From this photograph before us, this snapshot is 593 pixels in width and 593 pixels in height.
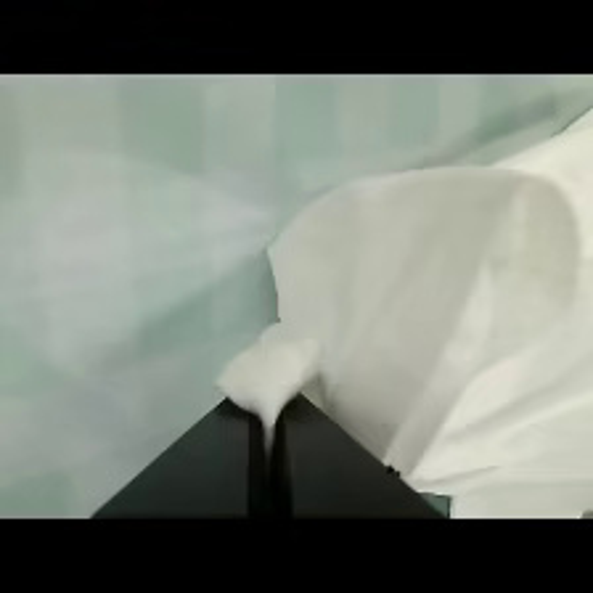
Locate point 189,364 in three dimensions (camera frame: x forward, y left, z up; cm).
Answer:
(31.1, 4.2, -2.8)

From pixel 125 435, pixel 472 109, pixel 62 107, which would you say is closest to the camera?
pixel 62 107

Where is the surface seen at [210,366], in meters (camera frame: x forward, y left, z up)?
(0.319, 0.033, -0.030)

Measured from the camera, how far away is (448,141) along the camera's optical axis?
0.379 m

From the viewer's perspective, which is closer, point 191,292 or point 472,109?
point 191,292

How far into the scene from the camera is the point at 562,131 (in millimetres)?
446

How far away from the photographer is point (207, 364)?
31.7 cm

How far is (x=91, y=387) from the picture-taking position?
282 millimetres

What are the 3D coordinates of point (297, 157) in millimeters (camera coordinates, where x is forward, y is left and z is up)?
(315, -11, 74)

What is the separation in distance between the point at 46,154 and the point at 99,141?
2.2 cm

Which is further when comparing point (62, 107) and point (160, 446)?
point (160, 446)

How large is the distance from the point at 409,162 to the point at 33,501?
262 mm

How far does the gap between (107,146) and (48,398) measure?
0.109 meters

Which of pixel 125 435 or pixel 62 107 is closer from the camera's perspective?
pixel 62 107

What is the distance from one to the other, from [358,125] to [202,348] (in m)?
0.141

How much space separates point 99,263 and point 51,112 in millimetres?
63

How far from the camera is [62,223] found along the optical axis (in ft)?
0.840

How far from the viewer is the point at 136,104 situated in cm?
25.9

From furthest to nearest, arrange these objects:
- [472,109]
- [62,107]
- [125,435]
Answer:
[472,109], [125,435], [62,107]

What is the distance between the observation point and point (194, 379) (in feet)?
1.034

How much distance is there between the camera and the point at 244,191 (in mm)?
303

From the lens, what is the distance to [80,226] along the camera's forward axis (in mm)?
261

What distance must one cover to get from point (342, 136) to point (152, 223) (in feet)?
0.374
